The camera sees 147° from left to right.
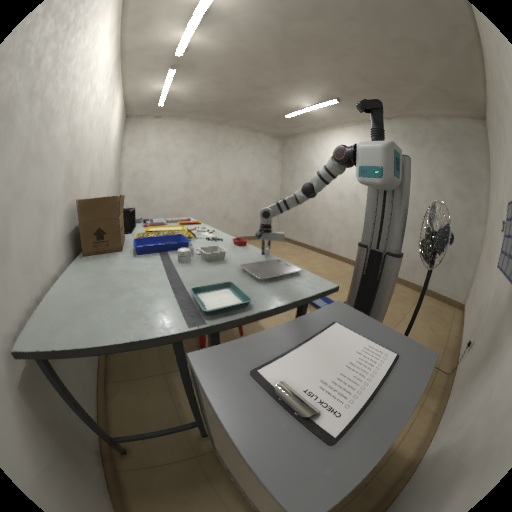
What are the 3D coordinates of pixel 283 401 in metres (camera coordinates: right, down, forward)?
(0.050, 0.263, 0.293)

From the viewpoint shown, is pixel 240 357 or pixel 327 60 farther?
pixel 327 60

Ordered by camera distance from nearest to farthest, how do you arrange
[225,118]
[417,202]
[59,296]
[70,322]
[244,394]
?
[244,394] → [70,322] → [59,296] → [417,202] → [225,118]

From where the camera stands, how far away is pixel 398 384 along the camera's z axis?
29.6 centimetres

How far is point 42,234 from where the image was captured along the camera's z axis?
0.476 metres

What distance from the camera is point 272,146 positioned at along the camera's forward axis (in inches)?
173.87

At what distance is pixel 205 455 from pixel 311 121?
181.87 inches

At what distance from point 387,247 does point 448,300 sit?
2.470 metres

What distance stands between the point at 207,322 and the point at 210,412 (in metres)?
0.242

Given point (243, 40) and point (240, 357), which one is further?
point (243, 40)

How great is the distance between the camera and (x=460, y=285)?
5.616ft

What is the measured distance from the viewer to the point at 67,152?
0.634 m

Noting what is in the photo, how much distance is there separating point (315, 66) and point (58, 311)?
2835 mm

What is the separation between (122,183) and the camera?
9.804ft

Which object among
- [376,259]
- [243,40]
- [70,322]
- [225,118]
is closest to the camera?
[70,322]

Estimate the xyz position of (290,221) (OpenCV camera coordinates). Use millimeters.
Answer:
(833, -833, 4738)

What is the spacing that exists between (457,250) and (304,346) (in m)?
2.953

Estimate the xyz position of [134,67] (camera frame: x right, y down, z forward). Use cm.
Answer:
(-141.1, -218.9, 126.0)

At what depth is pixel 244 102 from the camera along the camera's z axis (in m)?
2.627

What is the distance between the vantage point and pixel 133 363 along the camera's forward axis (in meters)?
1.054

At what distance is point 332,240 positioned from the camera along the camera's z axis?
3.742 m

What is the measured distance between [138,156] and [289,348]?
13.177ft

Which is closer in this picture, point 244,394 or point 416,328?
point 244,394
